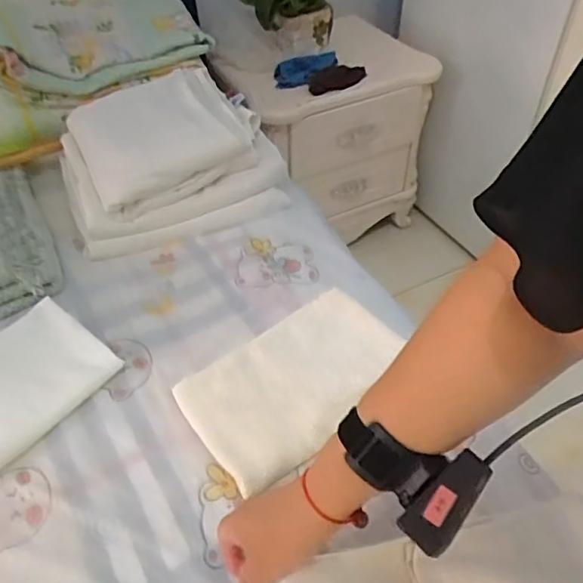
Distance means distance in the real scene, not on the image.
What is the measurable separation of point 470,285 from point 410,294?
1.10m

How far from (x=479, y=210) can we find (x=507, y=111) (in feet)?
4.29

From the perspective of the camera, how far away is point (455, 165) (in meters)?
1.46

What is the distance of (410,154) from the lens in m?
1.36

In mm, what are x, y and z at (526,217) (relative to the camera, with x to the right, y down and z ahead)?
(130, -41, 303)

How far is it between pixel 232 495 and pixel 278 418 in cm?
9.5

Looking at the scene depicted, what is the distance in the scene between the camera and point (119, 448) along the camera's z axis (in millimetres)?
581

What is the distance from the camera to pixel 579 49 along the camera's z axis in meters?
0.98

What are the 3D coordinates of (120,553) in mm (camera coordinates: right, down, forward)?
(-159, 243, 507)

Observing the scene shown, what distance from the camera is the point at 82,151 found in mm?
825

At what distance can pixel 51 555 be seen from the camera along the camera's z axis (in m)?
0.51

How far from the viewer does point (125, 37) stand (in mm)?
1015

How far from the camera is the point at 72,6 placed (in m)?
0.98

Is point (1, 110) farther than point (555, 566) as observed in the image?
Yes

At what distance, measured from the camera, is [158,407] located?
607 mm

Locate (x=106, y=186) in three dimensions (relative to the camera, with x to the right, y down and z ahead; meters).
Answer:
(-0.262, -0.149, 0.775)

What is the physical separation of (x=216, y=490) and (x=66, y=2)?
897mm

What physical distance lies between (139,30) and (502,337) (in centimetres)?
94.5

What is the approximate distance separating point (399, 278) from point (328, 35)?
0.61 m

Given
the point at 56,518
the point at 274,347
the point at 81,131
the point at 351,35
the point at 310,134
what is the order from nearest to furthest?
the point at 56,518 → the point at 274,347 → the point at 81,131 → the point at 310,134 → the point at 351,35

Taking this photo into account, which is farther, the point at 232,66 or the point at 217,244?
the point at 232,66

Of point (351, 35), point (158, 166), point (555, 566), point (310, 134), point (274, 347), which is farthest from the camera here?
point (351, 35)

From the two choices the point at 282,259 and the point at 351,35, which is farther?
the point at 351,35
